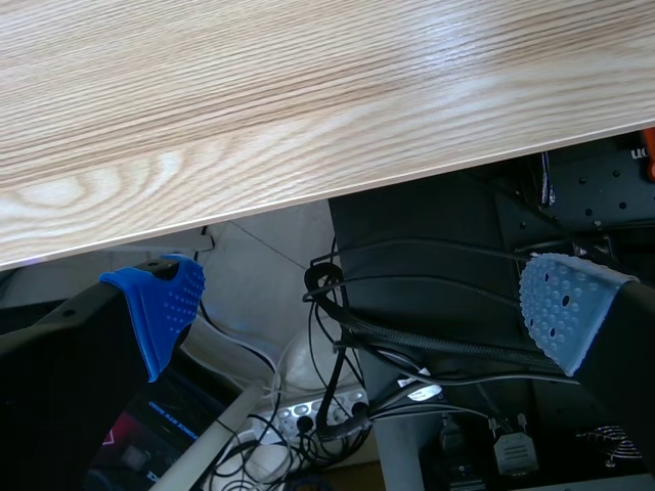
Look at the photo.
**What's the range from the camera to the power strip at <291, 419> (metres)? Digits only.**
0.868

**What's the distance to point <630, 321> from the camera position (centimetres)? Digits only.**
7.6

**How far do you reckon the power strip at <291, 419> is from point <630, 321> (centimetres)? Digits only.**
87.6

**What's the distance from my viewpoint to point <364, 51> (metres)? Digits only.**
0.172

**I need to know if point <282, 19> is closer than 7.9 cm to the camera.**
no

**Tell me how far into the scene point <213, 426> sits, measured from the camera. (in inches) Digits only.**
26.9

